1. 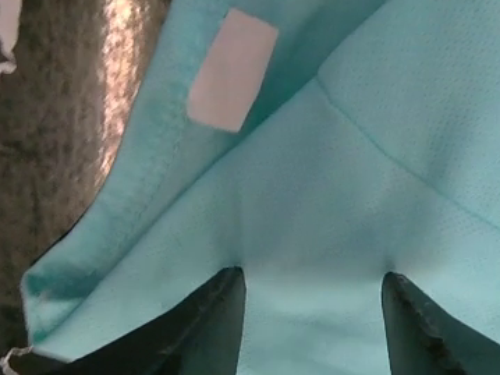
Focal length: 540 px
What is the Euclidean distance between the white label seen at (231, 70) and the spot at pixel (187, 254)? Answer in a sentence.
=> Going straight from the white label seen at (231, 70) to the spot at pixel (187, 254) covers 0.052 m.
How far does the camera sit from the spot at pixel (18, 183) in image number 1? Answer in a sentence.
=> The depth at the spot at pixel (18, 183) in image number 1 is 0.154 m.
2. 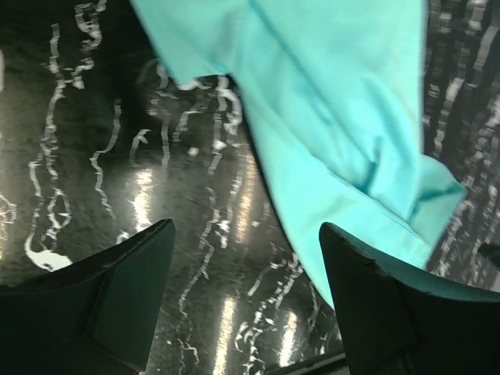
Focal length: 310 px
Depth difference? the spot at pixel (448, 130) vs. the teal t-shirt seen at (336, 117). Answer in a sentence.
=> The difference in camera distance, the spot at pixel (448, 130) minus the teal t-shirt seen at (336, 117), is 0.108 m.
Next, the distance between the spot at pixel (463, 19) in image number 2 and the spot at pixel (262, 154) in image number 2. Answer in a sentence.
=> Measured point to point, the spot at pixel (463, 19) in image number 2 and the spot at pixel (262, 154) in image number 2 are 0.281 m apart.
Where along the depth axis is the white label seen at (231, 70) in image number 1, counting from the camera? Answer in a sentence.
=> The camera is separated from the white label seen at (231, 70) in image number 1 by 0.137 m.
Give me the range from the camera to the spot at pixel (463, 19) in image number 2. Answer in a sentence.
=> The range from the camera to the spot at pixel (463, 19) in image number 2 is 0.324 m.
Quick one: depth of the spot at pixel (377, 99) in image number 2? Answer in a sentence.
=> Looking through the camera, the spot at pixel (377, 99) in image number 2 is about 0.258 m away.
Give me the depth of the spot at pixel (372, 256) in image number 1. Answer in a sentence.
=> Looking through the camera, the spot at pixel (372, 256) in image number 1 is about 0.150 m away.
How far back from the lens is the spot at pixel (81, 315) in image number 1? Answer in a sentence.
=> The distance between the lens and the spot at pixel (81, 315) in image number 1 is 0.162 m.
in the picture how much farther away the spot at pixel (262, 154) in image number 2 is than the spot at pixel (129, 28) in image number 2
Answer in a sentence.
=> The depth gap between the spot at pixel (129, 28) in image number 2 and the farther spot at pixel (262, 154) in image number 2 is 0.064 m.
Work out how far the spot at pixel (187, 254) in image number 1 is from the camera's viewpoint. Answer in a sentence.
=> The spot at pixel (187, 254) in image number 1 sits 0.155 m from the camera.
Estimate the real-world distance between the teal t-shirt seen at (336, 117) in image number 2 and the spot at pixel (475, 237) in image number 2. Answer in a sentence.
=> The actual distance between the teal t-shirt seen at (336, 117) in image number 2 and the spot at pixel (475, 237) in image number 2 is close to 0.424 m.
